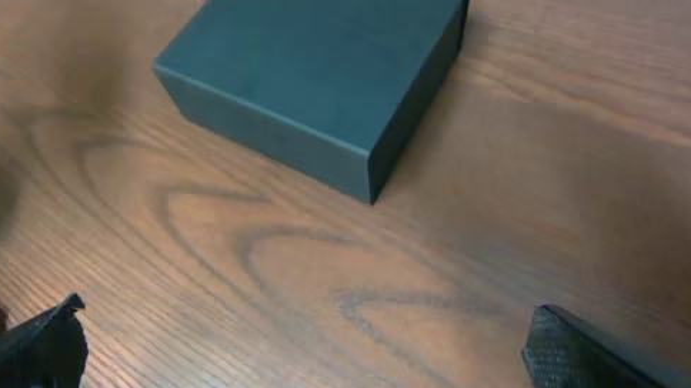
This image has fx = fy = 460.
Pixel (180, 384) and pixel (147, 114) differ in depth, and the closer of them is pixel (180, 384).
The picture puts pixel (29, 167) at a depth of forty-three centimetres.
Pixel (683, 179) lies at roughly thirty-seven centimetres from the camera.
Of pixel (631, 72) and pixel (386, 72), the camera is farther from pixel (631, 72).
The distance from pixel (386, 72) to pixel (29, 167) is thirty-six centimetres.
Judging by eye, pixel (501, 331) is thirty-three centimetres from the camera.
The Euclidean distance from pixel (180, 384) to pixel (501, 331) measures twenty-three centimetres.
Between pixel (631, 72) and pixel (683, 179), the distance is ten centimetres.
